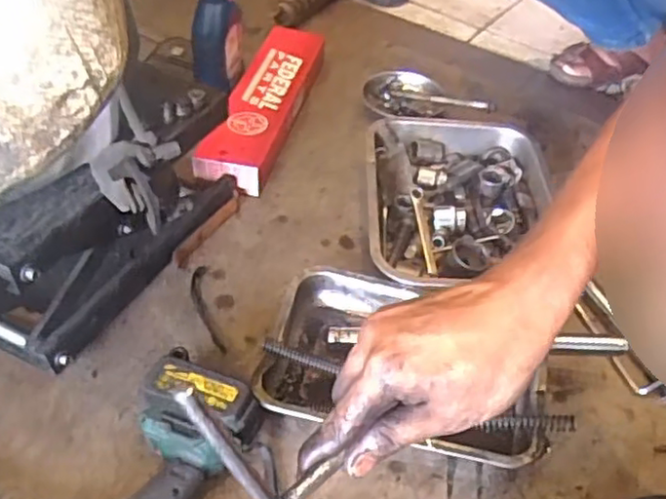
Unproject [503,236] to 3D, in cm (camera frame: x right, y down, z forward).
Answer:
(23.7, -1.6, 88.6)

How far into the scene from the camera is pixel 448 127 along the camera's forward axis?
105.0 centimetres

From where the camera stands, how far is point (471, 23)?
5.026 ft

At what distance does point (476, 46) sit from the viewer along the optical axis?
1.437 metres

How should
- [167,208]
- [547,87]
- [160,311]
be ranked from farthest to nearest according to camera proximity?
1. [547,87]
2. [160,311]
3. [167,208]

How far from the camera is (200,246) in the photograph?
3.000ft

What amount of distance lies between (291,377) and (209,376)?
11.0 cm

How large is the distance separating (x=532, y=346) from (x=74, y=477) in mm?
531

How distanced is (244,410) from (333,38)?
3.196 ft

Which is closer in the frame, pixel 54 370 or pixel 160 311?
pixel 54 370

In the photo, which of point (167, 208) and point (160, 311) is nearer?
point (167, 208)

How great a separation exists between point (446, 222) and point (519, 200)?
14.1cm

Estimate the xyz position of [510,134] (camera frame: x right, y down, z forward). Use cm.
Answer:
(28.3, -17.8, 103.4)

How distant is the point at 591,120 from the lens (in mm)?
1223

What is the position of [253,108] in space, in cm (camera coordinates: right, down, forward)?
(-13.0, -22.8, 110.8)

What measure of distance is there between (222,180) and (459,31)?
78.1cm

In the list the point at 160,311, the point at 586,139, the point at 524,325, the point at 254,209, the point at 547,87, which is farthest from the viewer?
the point at 547,87

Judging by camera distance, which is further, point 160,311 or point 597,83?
point 597,83

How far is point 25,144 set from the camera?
0.507ft

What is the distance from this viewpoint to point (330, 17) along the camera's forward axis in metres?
1.474

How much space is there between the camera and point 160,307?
2.693 feet

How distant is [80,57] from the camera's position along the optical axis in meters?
0.161

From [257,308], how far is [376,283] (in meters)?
0.159
